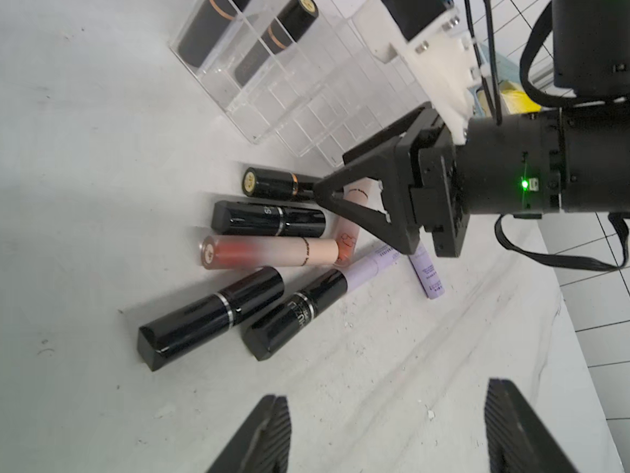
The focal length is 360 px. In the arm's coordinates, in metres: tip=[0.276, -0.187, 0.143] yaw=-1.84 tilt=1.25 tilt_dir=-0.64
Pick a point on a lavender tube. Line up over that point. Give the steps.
Lavender tube: at (430, 277)
Going straight down, the gripper lands at: (167, 436)
Error right in the picture ≈ 0.200 m
Error up in the picture ≈ 0.130 m
Picture right, in the arm's axes = (cos(yaw), sin(yaw)) = (cos(-1.84), sin(-1.84)) = (-0.266, -0.964)
Picture up, in the arm's axes = (-sin(yaw), cos(yaw)) = (0.964, -0.266)
Move = error right × picture right + error up × picture up = 0.200 × (-0.266, -0.964) + 0.130 × (0.964, -0.266) = (0.072, -0.227) m
Goal = tip + move = (0.276, -0.187) + (0.072, -0.227) = (0.348, -0.414) m
Distance to move = √(0.072² + (-0.227)²) = 0.238 m
Already lined up (within 0.02 m)? 0.238 ≥ 0.02, so no
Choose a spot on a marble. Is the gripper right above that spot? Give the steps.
Marble: at (37, 156)
Going straight down, the gripper lands at: (167, 436)
Error right in the picture ≈ -0.091 m
Error up in the picture ≈ 0.099 m
Picture right, in the arm's axes = (cos(yaw), sin(yaw)) = (cos(-1.84), sin(-1.84)) = (-0.266, -0.964)
Picture up, in the arm's axes = (-sin(yaw), cos(yaw)) = (0.964, -0.266)
Move = error right × picture right + error up × picture up = -0.091 × (-0.266, -0.964) + 0.099 × (0.964, -0.266) = (0.120, 0.061) m
Goal = tip + move = (0.276, -0.187) + (0.120, 0.061) = (0.396, -0.126) m
Distance to move = √(0.120² + 0.061²) = 0.135 m
Lined up (within 0.02 m)? 0.135 ≥ 0.02, so no
